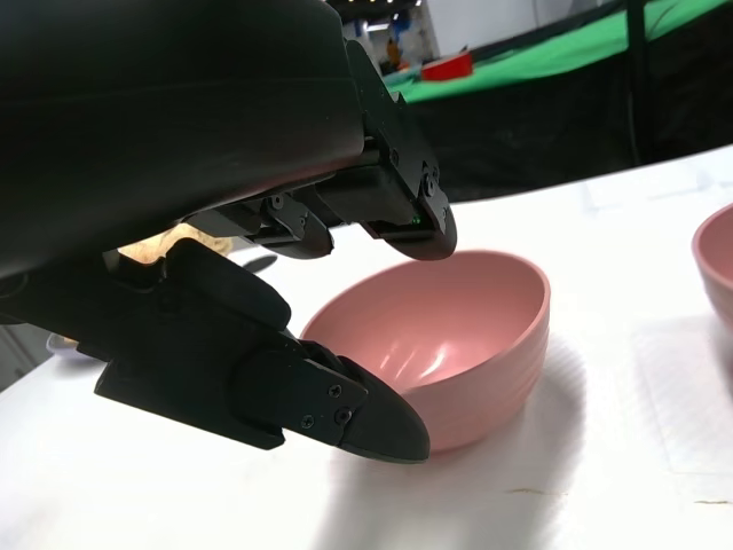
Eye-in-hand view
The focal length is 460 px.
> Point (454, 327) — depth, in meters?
0.248 m
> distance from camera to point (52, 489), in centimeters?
26.6 cm
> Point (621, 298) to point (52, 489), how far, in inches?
14.0 in
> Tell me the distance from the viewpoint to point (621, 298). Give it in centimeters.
26.8 cm
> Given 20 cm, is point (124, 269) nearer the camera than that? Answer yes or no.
yes
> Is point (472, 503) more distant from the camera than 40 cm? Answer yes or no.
no
